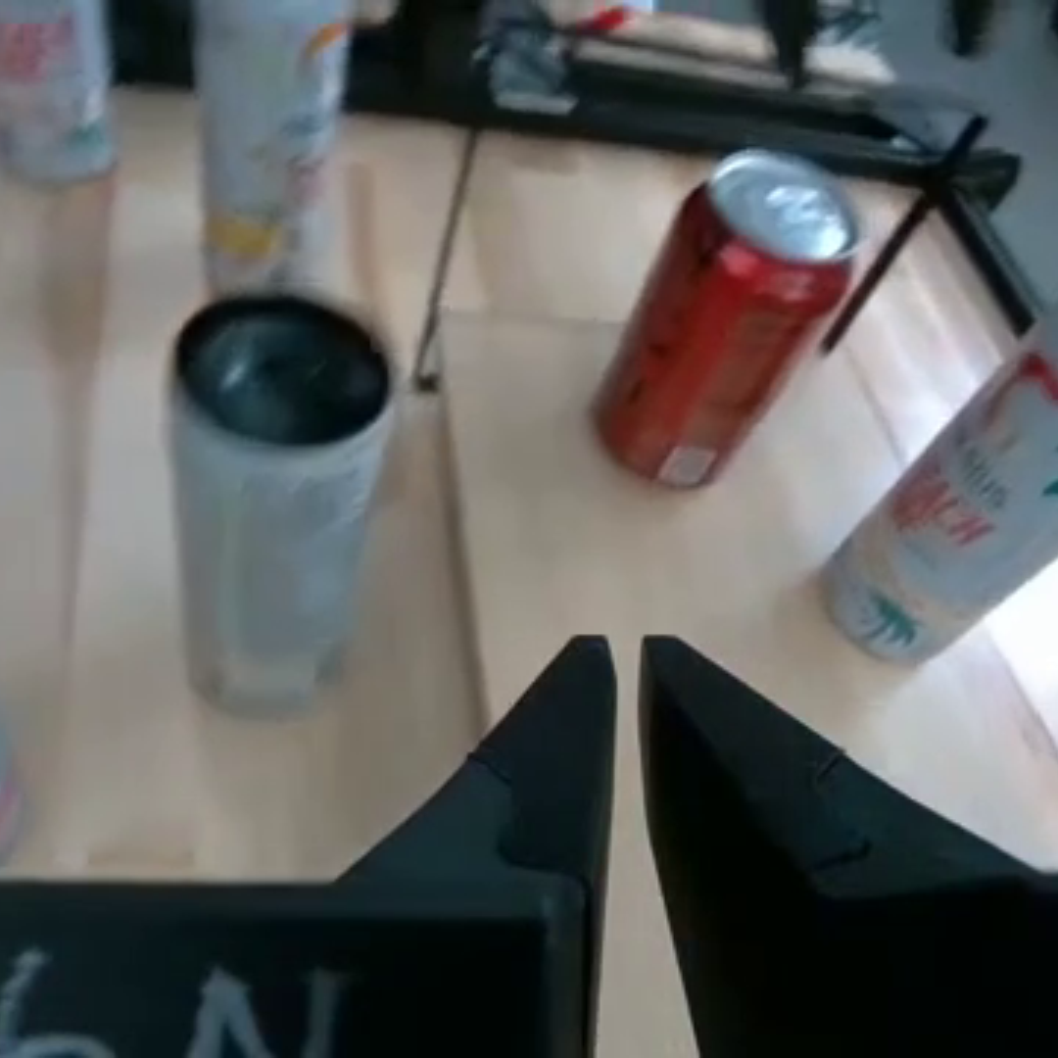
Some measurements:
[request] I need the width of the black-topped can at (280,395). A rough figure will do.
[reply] Just about 49 millimetres.
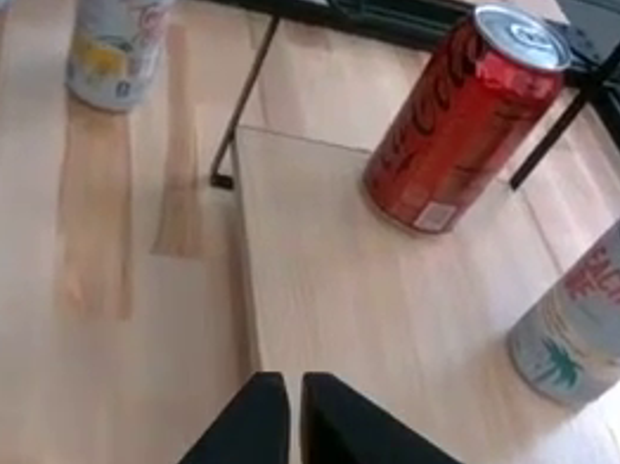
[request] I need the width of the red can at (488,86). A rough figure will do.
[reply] Just about 60 millimetres.
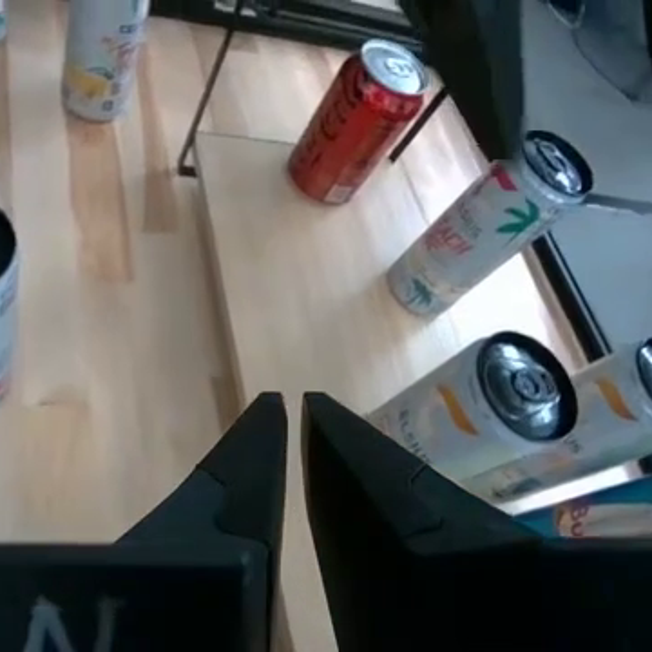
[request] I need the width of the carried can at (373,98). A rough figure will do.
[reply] Just about 60 millimetres.
